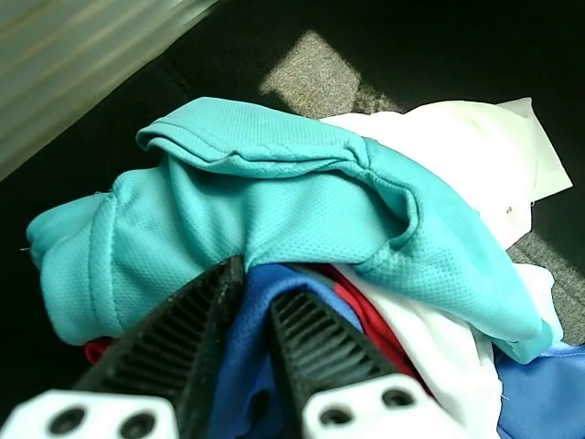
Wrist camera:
The 3D distance between the spot at pixel x=19, y=375 and the spot at pixel x=152, y=267 comes to 21.1 cm.
In this image, the depth of the spot at pixel x=152, y=267 is roughly 15.5 cm.
The depth of the spot at pixel x=472, y=129 is 29.6 cm.
Out of the spot at pixel x=502, y=51 and the spot at pixel x=572, y=222, closest to the camera is the spot at pixel x=572, y=222.
From where the picture was taken, the spot at pixel x=19, y=375 is about 28.7 cm away.
Relative to the camera, the spot at pixel x=113, y=168 sits at a depth of 32.9 cm.
The depth of the spot at pixel x=580, y=202 is 30.5 cm.
